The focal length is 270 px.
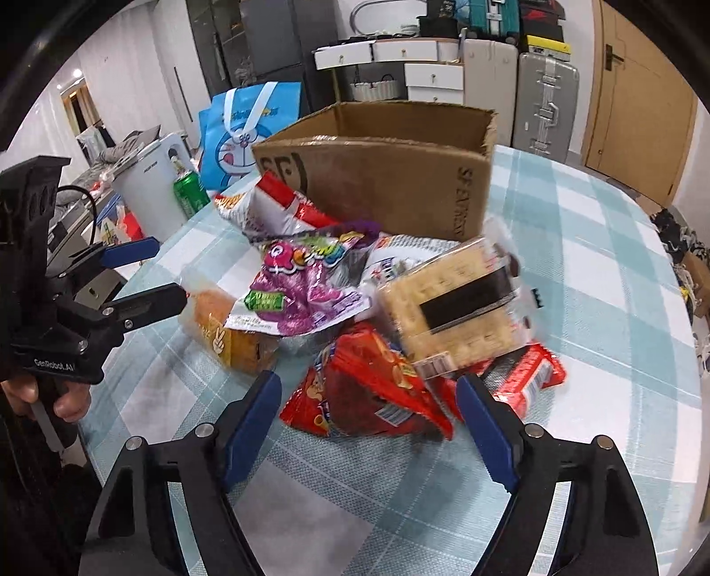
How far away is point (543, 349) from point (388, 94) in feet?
6.579

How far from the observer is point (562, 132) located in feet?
3.357

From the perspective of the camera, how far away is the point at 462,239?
0.183 m

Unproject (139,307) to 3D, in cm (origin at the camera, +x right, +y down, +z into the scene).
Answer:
(-11.6, 0.0, 10.3)

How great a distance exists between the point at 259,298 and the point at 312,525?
0.448 feet

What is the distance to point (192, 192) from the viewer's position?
0.485m

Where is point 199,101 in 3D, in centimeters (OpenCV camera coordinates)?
(-210.7, -258.9, 218.2)

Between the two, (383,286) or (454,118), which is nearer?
(383,286)

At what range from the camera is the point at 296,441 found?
150mm

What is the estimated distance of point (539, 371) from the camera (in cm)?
13.1

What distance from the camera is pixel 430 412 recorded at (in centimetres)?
11.8

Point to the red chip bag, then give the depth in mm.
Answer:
(367,393), 110 mm

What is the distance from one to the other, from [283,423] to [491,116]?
1.106 ft

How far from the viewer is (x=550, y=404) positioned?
0.141 meters

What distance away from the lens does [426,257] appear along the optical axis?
0.157m

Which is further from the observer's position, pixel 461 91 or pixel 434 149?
pixel 461 91

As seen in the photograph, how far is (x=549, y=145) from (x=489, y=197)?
1.505 metres

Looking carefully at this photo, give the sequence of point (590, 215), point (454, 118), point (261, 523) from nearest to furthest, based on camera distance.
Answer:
point (261, 523)
point (454, 118)
point (590, 215)
